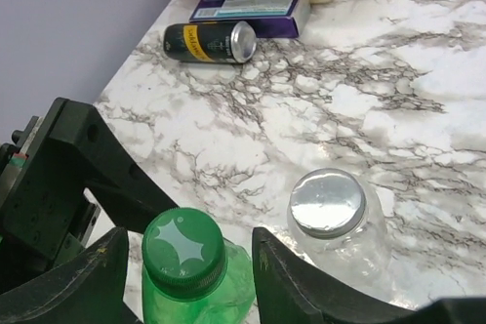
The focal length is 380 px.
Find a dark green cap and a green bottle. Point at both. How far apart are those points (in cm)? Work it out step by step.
Dark green cap: pixel (183, 249), depth ≈ 13.1 cm
Green bottle: pixel (198, 280), depth ≈ 12.9 cm
Offset across the image ≈ 1.1 cm
Depth offset = 13.1 - 12.9 = 0.2 cm
Total distance = √(offset across the image² + depth offset²) = √(1.1² + 0.2²) = 1.1 cm
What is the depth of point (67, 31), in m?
0.673
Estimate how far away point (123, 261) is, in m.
0.139
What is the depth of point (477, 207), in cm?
34.2
